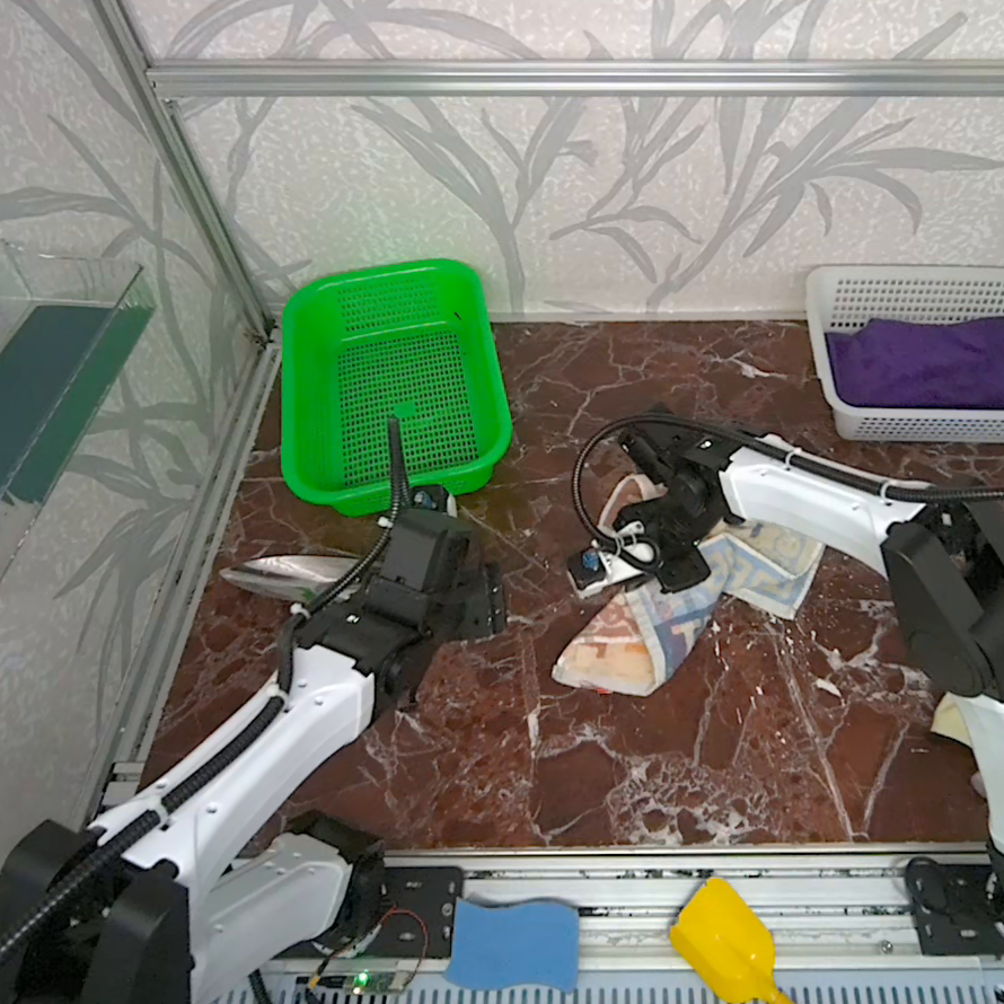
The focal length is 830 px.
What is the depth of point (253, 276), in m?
1.200
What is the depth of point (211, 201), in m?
1.085
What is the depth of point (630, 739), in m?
0.855
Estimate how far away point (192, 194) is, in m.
1.063
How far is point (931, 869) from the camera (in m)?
0.772
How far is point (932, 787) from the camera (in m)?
0.826
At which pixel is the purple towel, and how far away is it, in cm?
(975, 360), 115.2 cm
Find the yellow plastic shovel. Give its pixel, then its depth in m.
(722, 939), 0.729 m
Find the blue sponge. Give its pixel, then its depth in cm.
(496, 940), 71.3 cm
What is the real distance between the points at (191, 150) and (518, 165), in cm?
40.4
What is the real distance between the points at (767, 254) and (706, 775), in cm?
70.7
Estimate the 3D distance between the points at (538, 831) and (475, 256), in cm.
75.1
